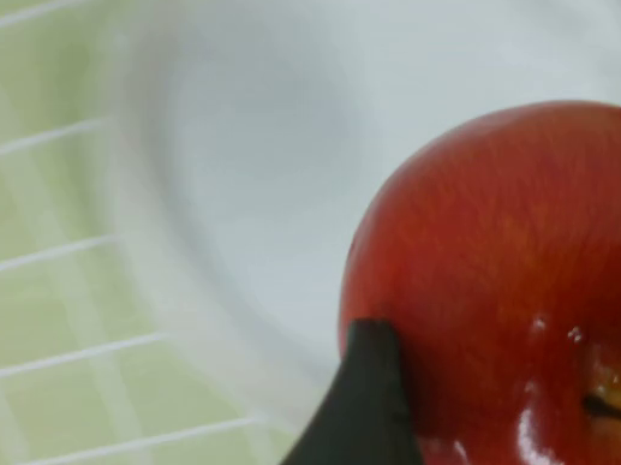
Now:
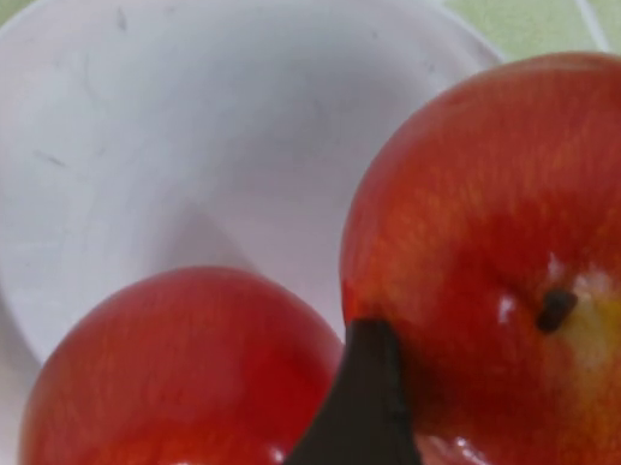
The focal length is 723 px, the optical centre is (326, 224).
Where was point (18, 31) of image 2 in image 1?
out of view
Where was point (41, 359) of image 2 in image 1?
[189, 191]
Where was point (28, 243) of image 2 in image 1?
[212, 86]
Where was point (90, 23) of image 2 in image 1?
out of view
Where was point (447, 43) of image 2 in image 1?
out of view
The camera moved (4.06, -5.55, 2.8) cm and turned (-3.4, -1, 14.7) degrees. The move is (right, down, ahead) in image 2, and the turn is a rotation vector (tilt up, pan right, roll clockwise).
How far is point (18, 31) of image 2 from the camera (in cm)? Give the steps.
Match in image 1: out of view, so can't triangulate
Depth ≈ 18.3 cm
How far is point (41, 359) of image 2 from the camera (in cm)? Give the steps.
Match in image 1: (189, 191)
Lens distortion: small
Without the rotation = (189, 191) rotated by (3.4, 1, -14.7) degrees = (192, 183)
Shift in y = 183 − 359 = -176 px
Pixels from centre = 183 − 224 = -41 px
Depth = (focal length × move down − pixels from centre × move ahead) ÷ shift = (723 × (-5.55) − (-41) × 2.8) ÷ (-176) = (-4012.65 − (-114.8)) ÷ (-176) = -3897.85 ÷ (-176) = 22.1 cm
